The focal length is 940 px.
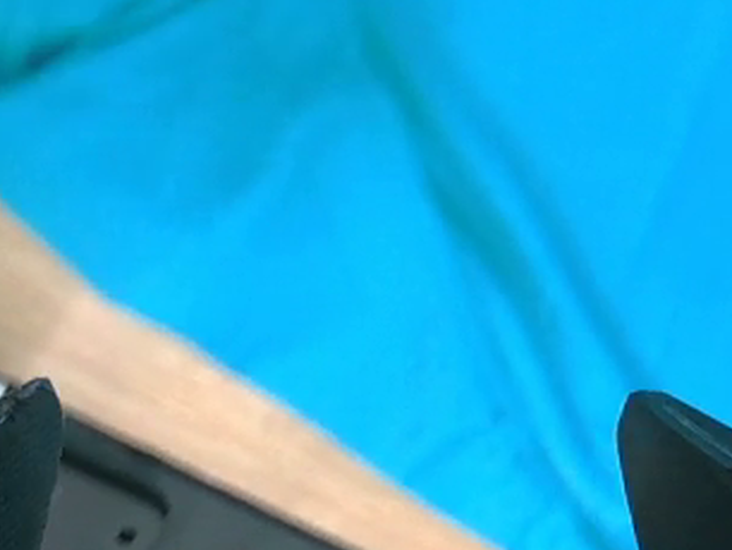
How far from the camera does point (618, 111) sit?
11.34 inches

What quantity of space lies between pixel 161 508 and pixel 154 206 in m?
0.112

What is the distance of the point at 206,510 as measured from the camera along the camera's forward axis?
12.94 inches

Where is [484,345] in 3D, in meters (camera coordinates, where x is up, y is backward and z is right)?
(-0.024, -0.313, 0.039)

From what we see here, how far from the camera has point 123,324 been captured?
29.2 cm

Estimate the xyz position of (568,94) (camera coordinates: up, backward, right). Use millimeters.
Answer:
(54, -283, 61)

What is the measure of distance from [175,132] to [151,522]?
139mm

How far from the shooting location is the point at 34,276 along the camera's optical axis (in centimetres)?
28.0

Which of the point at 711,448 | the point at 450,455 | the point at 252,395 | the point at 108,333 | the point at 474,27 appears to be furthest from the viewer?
the point at 450,455

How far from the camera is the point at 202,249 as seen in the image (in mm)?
284

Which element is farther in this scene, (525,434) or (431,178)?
(525,434)

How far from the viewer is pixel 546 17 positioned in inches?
10.69

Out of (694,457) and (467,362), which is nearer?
(694,457)

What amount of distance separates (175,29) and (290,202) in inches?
2.32

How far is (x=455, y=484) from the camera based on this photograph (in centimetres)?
34.1

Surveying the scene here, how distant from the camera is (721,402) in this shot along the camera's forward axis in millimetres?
347

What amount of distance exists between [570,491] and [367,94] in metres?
0.172

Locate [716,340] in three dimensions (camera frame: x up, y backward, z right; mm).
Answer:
(-24, -333, 125)

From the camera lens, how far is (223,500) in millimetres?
329

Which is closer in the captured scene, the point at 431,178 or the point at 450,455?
the point at 431,178

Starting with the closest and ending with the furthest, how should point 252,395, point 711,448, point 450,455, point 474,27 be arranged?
1. point 711,448
2. point 474,27
3. point 252,395
4. point 450,455

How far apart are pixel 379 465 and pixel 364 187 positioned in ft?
0.349

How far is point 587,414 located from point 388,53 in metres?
0.150
